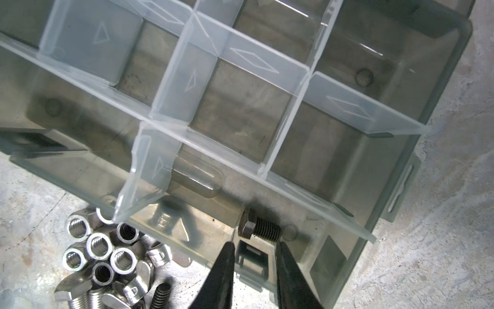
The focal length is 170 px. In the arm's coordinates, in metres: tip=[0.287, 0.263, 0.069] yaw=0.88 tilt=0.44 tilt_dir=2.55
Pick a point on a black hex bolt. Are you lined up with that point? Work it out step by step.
Black hex bolt: pixel (266, 230)
Going straight down, the gripper lands at: (253, 221)
Offset right in the image ≈ 0.010 m
Offset up in the image ≈ -0.010 m
Image right, in the arm's axes = (cos(yaw), sin(yaw)) = (cos(0.88), sin(0.88)) = (0.637, 0.771)
Image up, in the arm's axes = (-sin(yaw), cos(yaw)) = (-0.771, 0.637)
Move = offset right * image right + offset up * image up = 0.010 * (0.637, 0.771) + (-0.010) * (-0.771, 0.637) = (0.014, 0.001) m
Target = tip + move = (0.287, 0.263) + (0.014, 0.001) = (0.301, 0.264) m
Distance to move = sqrt(0.014^2 + 0.001^2) = 0.014 m
Lined up (within 0.02 m)? 0.014 < 0.02, so yes
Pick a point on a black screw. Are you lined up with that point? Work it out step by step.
Black screw: pixel (163, 289)
Going straight down, the gripper lands at: (253, 221)
Offset right in the image ≈ -0.082 m
Offset up in the image ≈ -0.066 m
Image right, in the arm's axes = (cos(yaw), sin(yaw)) = (cos(0.88), sin(0.88)) = (0.637, 0.771)
Image up, in the arm's axes = (-sin(yaw), cos(yaw)) = (-0.771, 0.637)
Move = offset right * image right + offset up * image up = -0.082 * (0.637, 0.771) + (-0.066) * (-0.771, 0.637) = (-0.001, -0.105) m
Target = tip + move = (0.287, 0.263) + (-0.001, -0.105) = (0.286, 0.158) m
Distance to move = sqrt((-0.001)^2 + (-0.105)^2) = 0.105 m
Lined up (within 0.02 m)? 0.105 >= 0.02, so no
